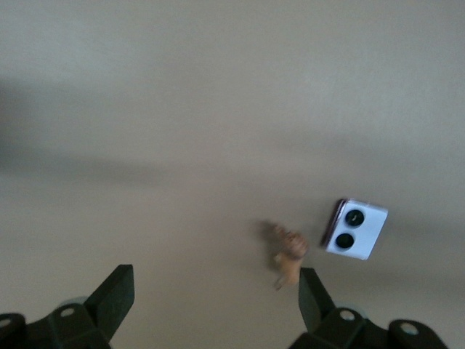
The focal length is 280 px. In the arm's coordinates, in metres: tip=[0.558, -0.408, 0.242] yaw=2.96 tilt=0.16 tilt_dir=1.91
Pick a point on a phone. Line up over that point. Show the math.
Phone: at (356, 225)
Going straight down, the gripper lands at: (213, 183)
Error right in the picture ≈ 0.215 m
Error up in the picture ≈ -0.073 m
Picture right, in the arm's axes = (cos(yaw), sin(yaw)) = (cos(2.96), sin(2.96)) = (-0.984, 0.181)
Picture up, in the arm's axes = (-sin(yaw), cos(yaw)) = (-0.181, -0.984)
Move = error right × picture right + error up × picture up = 0.215 × (-0.984, 0.181) + (-0.073) × (-0.181, -0.984) = (-0.198, 0.111) m
New position = tip + move = (0.558, -0.408) + (-0.198, 0.111) = (0.360, -0.297) m
Length of the move = √((-0.198)² + 0.111²) = 0.227 m
Lined up already (within 0.02 m)? 0.227 ≥ 0.02, so no
